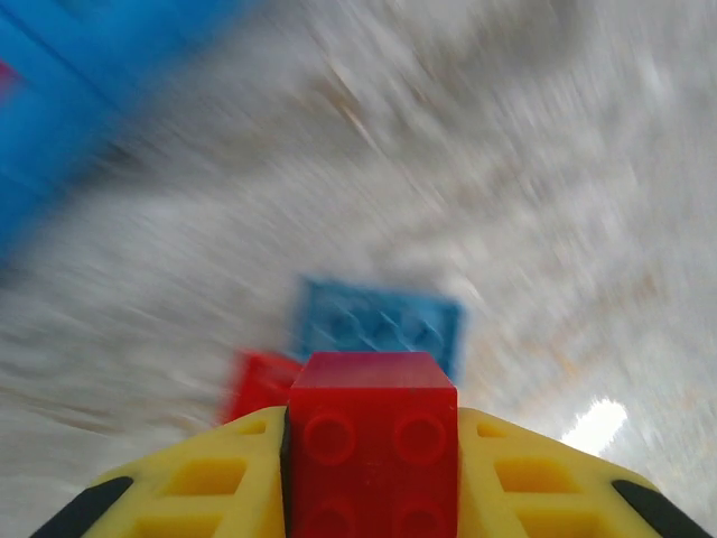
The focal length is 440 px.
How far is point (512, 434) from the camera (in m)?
0.076
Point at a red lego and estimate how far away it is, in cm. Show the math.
Pixel: (372, 415)
Edges: (290, 445), (457, 445)
Apparent size = 457 - 290 = 167 px
Real size: about 2.8 cm
Distance from the camera = focal length * real size / apparent size = 440 * 2.8 / 167 = 7.4 cm
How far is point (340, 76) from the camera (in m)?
0.205
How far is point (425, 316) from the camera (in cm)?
17.1
